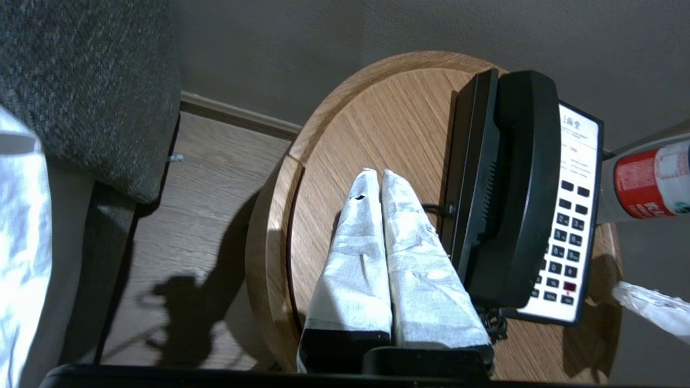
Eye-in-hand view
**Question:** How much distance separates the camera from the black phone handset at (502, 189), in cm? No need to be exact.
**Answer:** Approximately 28 cm.

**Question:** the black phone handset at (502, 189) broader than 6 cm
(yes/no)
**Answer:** yes

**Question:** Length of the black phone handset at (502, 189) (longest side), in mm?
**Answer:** My estimate is 193 mm.

